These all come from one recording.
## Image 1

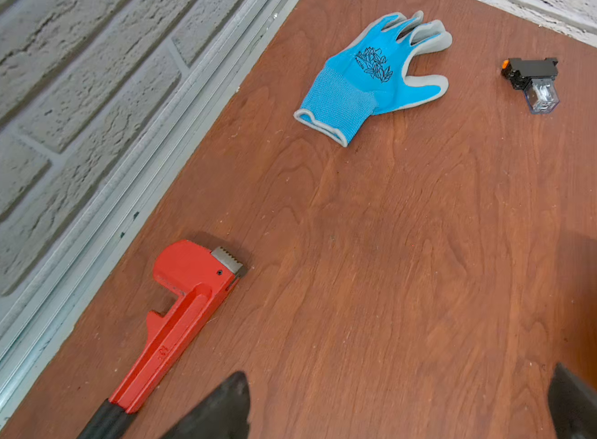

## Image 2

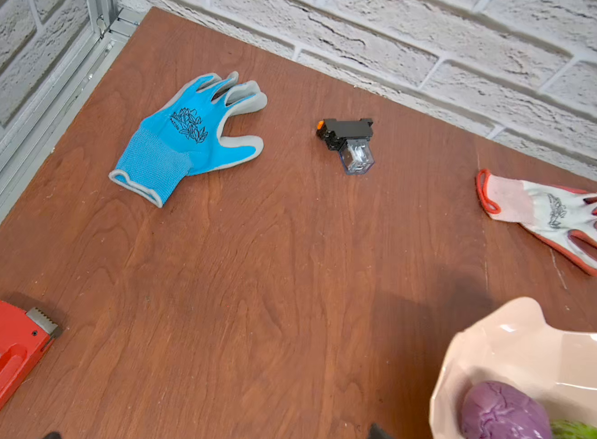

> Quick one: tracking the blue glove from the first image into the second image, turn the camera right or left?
left
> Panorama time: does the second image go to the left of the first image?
no
